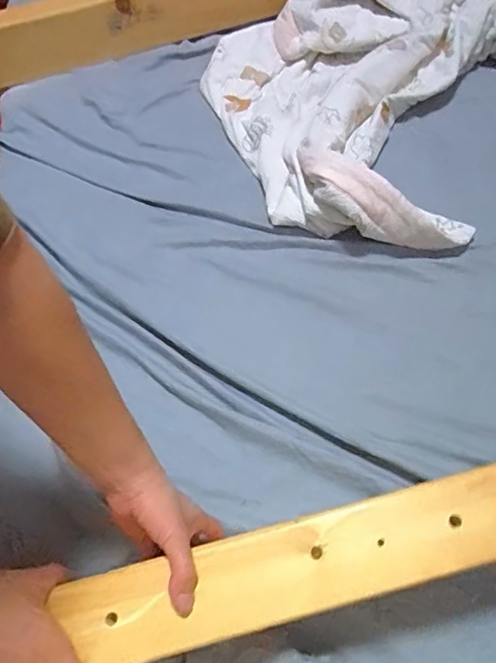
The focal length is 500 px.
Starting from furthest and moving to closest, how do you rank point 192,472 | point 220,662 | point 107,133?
point 107,133
point 192,472
point 220,662

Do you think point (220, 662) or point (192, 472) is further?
point (192, 472)

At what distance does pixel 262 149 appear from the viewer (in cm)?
76.4

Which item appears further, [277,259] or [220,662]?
[277,259]

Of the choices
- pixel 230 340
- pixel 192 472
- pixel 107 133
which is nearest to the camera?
pixel 192 472

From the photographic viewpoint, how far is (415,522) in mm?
423

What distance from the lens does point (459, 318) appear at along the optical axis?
65.2 centimetres

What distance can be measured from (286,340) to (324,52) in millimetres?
561

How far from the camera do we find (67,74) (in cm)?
89.2

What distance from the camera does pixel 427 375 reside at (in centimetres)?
62.0

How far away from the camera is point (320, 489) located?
1.799ft

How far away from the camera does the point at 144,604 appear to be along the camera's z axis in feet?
1.38

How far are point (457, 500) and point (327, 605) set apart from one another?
0.445 ft

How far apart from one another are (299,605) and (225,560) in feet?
0.22

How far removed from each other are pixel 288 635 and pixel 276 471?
0.15 m

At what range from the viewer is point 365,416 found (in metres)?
0.59

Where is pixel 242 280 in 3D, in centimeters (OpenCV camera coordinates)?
(-0.7, -7.1, 68.8)

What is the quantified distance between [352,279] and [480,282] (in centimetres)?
17.6

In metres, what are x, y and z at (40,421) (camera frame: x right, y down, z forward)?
(-0.156, 0.067, 0.387)

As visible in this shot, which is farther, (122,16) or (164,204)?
(122,16)

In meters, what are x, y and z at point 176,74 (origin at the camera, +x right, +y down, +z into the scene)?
(-0.131, -0.474, 0.894)

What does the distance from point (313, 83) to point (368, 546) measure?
72.9cm

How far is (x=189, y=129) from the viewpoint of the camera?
0.83 meters
